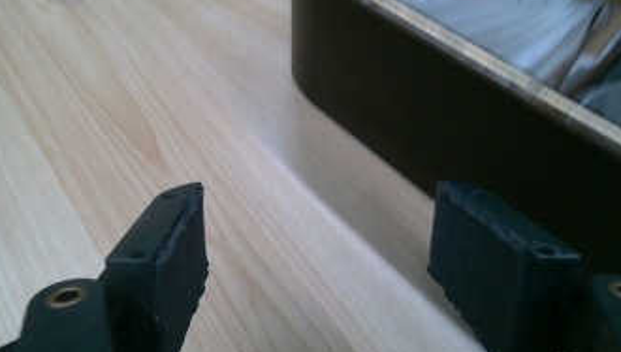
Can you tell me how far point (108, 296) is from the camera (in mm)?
65

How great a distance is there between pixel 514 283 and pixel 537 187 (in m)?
0.064

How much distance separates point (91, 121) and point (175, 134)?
0.042 m

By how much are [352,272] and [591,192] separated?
7.5 centimetres

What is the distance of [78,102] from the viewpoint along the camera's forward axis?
0.191 metres

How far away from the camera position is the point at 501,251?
0.074 metres

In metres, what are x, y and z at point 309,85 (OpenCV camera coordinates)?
(-0.001, -0.041, 0.187)

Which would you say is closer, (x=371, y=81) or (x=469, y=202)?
(x=469, y=202)

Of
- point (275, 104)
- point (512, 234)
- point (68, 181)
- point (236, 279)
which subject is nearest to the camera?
point (512, 234)

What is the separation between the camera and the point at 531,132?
117 millimetres

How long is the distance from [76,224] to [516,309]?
0.151 m

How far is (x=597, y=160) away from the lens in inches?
4.23

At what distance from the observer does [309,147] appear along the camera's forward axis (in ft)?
0.591

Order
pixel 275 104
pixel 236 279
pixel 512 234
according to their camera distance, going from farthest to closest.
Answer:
pixel 275 104 → pixel 236 279 → pixel 512 234

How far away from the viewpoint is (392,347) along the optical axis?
134 millimetres

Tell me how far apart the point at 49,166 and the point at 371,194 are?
137 mm

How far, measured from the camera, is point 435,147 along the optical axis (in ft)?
0.486

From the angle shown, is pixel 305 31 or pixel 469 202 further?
pixel 305 31

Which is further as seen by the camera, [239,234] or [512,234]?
[239,234]

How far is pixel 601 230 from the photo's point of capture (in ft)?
0.384

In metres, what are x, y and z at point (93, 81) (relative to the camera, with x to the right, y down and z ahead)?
(-0.110, -0.048, 0.200)

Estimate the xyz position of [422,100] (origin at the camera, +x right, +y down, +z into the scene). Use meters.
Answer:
(0.037, -0.025, 0.140)

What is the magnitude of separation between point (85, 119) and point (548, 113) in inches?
7.22
